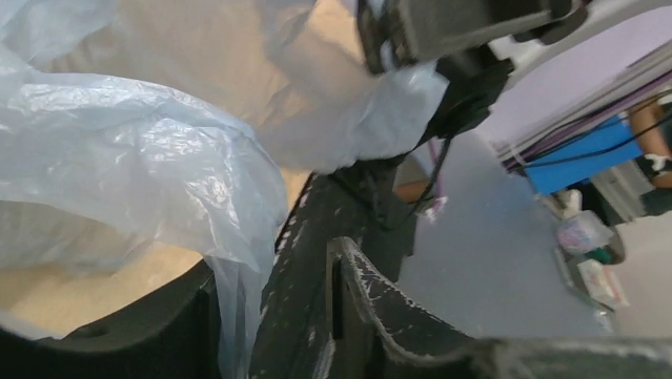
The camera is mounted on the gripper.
[request] Which is at a greater distance from the camera, the spot at [24, 145] or the spot at [310, 186]?
[reply] The spot at [310, 186].
[request] From the viewpoint of this shot, is the spot at [413, 351] under 3.1 centimetres away? Write 1 for yes and 0 for no.
[reply] 0
[request] For the log: distance between the spot at [3, 282] and the spot at [310, 186]?
[reply] 22.8 centimetres.
[request] So how far away from us is the spot at [22, 156] in this picture?
[reply] 11.0 centimetres.
[request] In this picture, how far from the camera is the spot at [3, 282]?
[reply] 20.6 centimetres.
